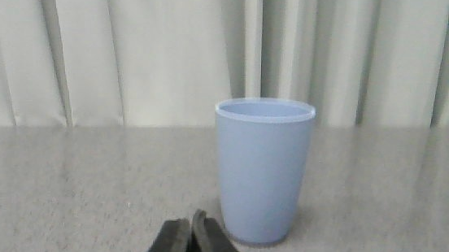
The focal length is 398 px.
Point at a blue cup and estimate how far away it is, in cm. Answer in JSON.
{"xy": [263, 168], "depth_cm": 29.7}
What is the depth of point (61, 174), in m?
0.472
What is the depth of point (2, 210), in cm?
38.0
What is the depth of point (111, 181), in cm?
45.2
